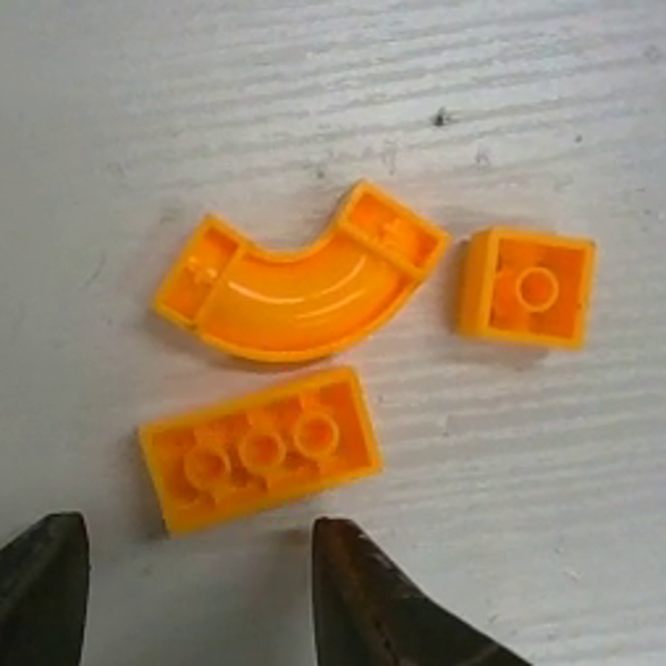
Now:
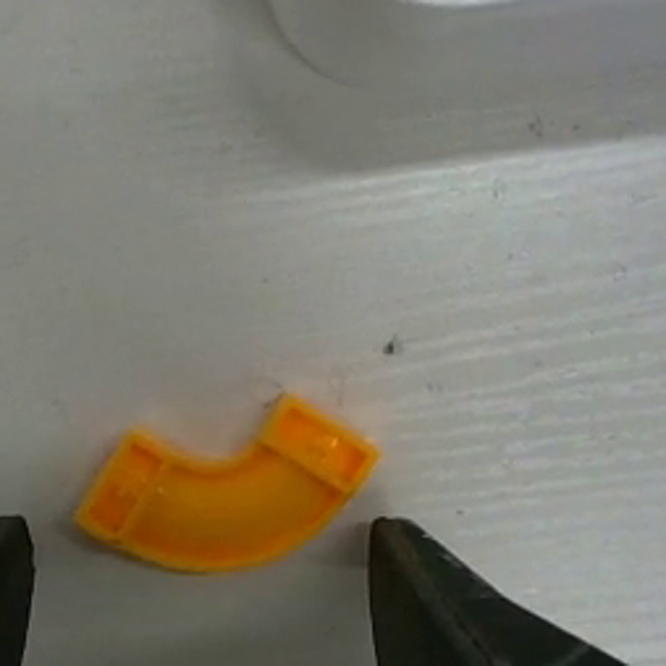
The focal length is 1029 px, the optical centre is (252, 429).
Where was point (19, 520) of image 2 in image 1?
moved
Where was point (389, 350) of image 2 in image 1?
[439, 122]
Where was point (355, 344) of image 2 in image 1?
[407, 118]
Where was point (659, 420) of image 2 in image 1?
out of view
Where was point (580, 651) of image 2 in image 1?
on the gripper
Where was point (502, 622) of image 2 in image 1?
on the gripper
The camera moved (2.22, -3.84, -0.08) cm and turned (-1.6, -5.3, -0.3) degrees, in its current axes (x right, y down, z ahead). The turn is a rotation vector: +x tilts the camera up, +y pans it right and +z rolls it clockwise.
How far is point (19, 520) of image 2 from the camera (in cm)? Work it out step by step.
Match in image 1: it moved, so can't triangulate
Depth: about 14.7 cm
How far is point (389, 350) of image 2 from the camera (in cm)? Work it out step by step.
Match in image 1: (439, 122)
Lens distortion: small
Corrected for the turn = (439, 122) rotated by (1.6, 5.3, 0.3) degrees = (543, 85)
Disparity in y = 85 - 350 = -265 px
Pixels from centre = 85 - 429 = -344 px
Depth = (focal length * move down - pixels from centre * move ahead) / disparity = (1029 * (-3.84) - (-344) * (-0.08)) / (-265) = (-3951.36 - 27.52) / (-265) = -3978.88 / (-265) = 15.0 cm
